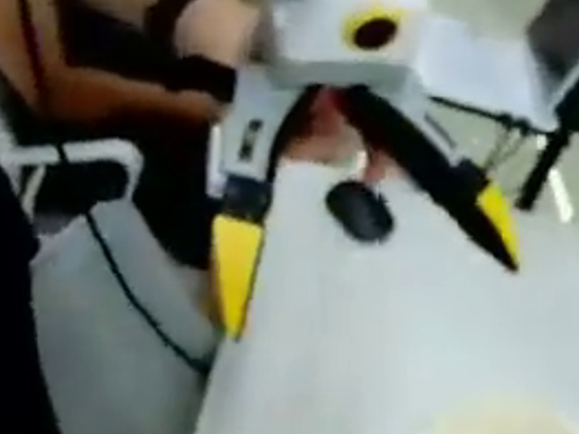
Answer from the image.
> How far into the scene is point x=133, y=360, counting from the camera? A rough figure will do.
About 32 centimeters.
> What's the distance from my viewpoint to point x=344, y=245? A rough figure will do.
About 52 centimeters.
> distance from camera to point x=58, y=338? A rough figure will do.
About 26 centimeters.
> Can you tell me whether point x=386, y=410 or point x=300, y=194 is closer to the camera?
Point x=386, y=410.
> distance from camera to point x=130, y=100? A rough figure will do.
About 78 centimeters.
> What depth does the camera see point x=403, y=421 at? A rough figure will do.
About 36 centimeters.
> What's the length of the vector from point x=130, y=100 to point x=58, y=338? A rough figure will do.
About 60 centimeters.
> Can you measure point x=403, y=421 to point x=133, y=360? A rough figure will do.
About 23 centimeters.
